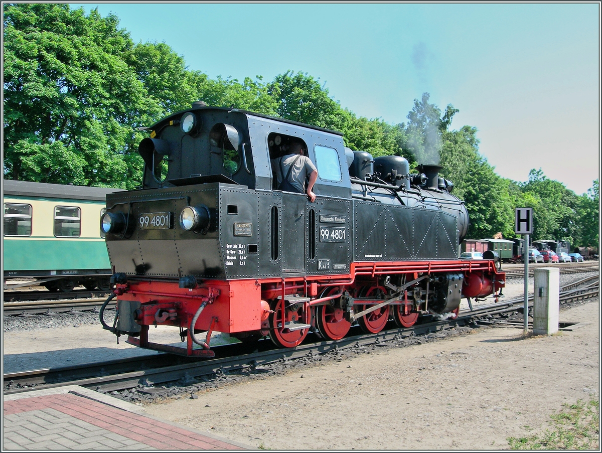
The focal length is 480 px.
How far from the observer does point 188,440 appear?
157 inches

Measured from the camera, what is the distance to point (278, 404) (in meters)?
5.50

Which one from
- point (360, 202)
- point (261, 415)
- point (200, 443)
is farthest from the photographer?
point (360, 202)

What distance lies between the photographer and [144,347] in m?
6.77

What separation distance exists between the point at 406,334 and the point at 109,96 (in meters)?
17.8

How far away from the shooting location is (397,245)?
896cm

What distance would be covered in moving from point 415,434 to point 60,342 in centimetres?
719

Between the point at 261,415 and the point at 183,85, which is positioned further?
the point at 183,85

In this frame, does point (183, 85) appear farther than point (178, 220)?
Yes

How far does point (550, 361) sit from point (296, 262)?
14.9 feet

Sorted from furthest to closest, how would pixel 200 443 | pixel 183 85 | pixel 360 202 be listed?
pixel 183 85 > pixel 360 202 > pixel 200 443

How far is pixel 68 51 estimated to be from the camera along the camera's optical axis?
2014cm

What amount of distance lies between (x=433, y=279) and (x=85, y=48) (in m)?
18.3

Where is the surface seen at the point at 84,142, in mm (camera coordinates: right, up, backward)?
(-8867, 3432, -19688)

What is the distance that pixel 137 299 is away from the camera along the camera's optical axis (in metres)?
6.93

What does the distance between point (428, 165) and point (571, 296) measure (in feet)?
31.4

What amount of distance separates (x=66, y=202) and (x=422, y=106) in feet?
91.5

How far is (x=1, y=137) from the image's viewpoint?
779 centimetres

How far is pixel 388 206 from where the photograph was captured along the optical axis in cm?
875

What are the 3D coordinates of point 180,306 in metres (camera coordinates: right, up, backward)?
(-1.58, -1.05, -6.31)

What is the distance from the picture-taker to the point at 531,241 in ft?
235

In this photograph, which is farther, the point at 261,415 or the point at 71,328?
the point at 71,328

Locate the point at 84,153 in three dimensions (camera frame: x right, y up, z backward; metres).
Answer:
(-8.96, 3.02, -19.84)
